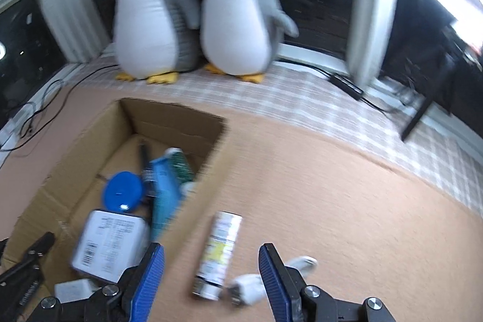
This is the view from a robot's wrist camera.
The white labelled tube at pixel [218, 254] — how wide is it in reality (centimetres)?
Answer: about 2.7 cm
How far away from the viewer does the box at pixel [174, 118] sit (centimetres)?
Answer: about 23.2 cm
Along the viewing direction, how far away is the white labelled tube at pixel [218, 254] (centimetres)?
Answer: about 19.1 cm
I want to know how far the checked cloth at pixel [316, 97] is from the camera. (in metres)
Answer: about 0.288 m
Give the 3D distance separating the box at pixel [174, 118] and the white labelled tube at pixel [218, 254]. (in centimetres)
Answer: about 15.0 cm
